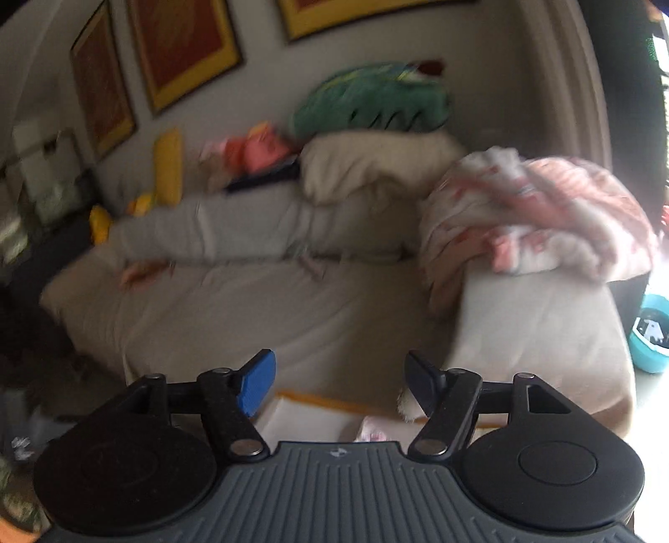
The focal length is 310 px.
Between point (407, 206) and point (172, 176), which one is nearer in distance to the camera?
point (407, 206)

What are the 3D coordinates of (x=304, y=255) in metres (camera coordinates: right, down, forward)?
(-0.116, -0.094, 1.024)

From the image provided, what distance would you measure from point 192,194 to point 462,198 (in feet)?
4.135

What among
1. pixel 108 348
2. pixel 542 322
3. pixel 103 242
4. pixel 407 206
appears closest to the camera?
pixel 542 322

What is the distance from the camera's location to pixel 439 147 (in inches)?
28.74

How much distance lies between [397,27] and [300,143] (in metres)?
0.522

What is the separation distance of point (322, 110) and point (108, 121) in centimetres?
169.5

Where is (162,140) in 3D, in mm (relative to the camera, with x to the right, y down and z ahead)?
(-895, -726, 1276)

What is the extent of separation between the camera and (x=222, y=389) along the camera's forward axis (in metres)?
0.080

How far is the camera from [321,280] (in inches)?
35.57

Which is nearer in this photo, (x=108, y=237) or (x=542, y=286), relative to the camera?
(x=542, y=286)

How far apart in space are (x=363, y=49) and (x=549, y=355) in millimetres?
1033

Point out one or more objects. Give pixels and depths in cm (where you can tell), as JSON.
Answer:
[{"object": "white cushion", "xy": [540, 334], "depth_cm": 30.5}, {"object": "teal basin", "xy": [650, 334]}, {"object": "pink-and-white blanket", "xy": [540, 222], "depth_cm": 38.4}, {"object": "grey sofa", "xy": [251, 309], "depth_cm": 87.6}, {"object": "green plush", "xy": [372, 100], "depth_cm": 71.7}, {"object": "cream pillow", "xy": [376, 163], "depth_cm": 76.4}]

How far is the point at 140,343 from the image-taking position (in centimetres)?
90.2

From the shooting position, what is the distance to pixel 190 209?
1259 mm

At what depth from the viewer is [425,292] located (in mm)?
740

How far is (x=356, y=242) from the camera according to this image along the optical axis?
968mm

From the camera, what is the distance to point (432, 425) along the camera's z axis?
6.4 centimetres
